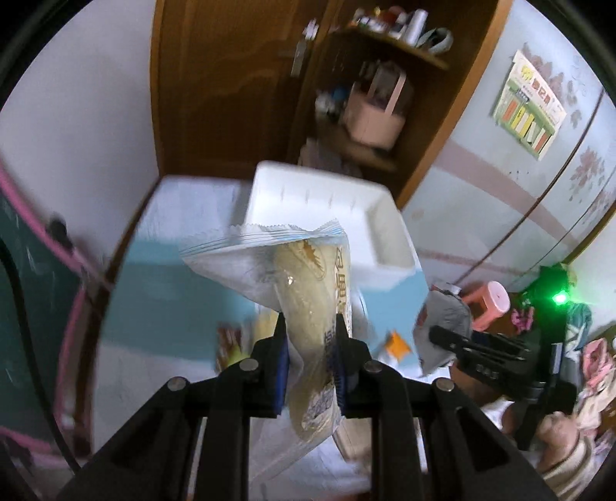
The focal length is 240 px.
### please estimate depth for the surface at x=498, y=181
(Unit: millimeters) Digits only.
672

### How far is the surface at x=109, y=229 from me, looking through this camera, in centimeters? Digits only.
89.2

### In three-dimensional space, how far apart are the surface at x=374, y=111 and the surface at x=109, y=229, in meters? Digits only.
1.296

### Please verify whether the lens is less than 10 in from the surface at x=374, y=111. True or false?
false

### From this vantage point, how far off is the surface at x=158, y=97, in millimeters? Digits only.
897

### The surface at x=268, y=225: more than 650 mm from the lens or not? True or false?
false

